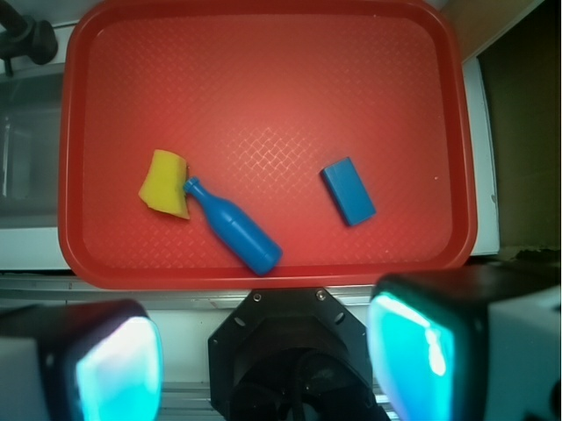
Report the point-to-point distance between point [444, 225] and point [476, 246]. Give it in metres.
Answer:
I get 0.046 metres.
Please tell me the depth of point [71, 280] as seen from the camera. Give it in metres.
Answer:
Estimated at 0.293 metres.
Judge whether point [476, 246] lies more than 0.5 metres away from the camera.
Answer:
no
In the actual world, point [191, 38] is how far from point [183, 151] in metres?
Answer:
Estimated: 0.123 metres.
